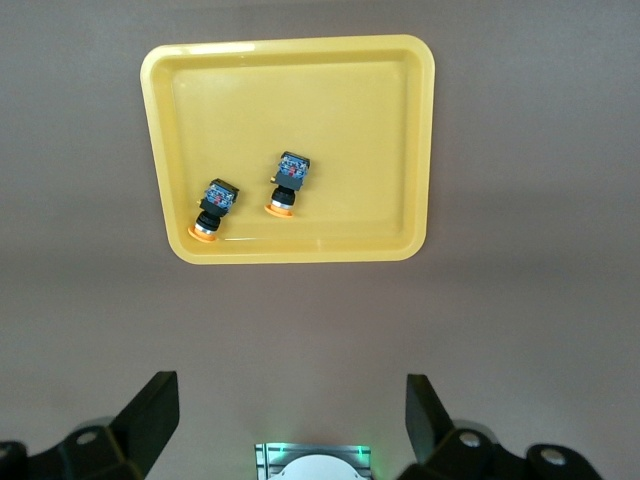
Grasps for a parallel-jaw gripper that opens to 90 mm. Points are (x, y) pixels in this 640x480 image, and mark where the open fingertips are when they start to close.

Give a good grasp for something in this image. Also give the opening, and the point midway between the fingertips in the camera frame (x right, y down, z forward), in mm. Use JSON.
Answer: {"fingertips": [[265, 174], [308, 191]], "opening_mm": 59, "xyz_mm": [-45, -75, 495]}

